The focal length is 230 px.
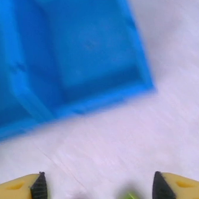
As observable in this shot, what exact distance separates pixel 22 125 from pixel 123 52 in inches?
7.35

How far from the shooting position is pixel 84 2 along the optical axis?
39.0 centimetres

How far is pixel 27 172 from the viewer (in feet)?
1.24

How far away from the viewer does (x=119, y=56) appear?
1.188 ft

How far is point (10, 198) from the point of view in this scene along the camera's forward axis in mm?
69

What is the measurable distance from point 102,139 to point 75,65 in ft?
0.42

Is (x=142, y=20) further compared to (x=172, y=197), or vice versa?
(x=142, y=20)

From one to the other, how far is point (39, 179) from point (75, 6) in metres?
0.36

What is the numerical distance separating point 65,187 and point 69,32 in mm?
251

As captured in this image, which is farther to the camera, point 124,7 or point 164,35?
point 164,35

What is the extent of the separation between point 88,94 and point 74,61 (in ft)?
0.20

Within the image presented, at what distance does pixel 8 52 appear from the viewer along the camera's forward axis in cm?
28.5

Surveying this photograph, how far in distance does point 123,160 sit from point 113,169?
0.066ft

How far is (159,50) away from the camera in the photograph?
1.152 feet

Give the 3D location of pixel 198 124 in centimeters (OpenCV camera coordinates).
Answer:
(13.6, 3.5, 32.3)

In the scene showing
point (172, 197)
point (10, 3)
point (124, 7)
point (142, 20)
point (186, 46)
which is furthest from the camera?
point (142, 20)

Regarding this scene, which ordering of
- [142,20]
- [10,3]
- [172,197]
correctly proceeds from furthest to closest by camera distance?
[142,20] → [10,3] → [172,197]

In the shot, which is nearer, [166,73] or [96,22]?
[166,73]

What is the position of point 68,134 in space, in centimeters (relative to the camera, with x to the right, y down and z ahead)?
(-5.0, 5.6, 36.8)

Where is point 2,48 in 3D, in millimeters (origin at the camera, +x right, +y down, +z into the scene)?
(-178, -95, 422)

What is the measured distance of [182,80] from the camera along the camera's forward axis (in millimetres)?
336

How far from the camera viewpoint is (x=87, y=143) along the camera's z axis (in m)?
0.36

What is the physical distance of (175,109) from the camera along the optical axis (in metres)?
0.33
